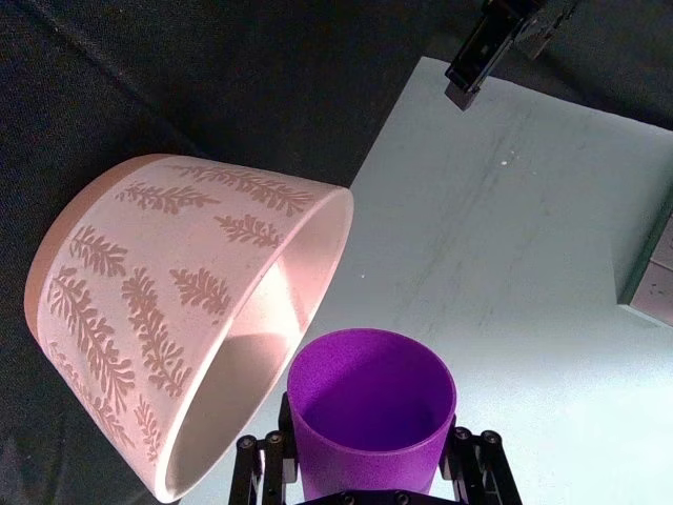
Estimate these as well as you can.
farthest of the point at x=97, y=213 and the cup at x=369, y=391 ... the cup at x=369, y=391
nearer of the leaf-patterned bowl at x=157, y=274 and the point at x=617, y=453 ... the leaf-patterned bowl at x=157, y=274
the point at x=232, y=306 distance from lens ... 108 millimeters
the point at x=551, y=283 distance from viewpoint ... 754 millimeters
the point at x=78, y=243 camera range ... 130 millimeters
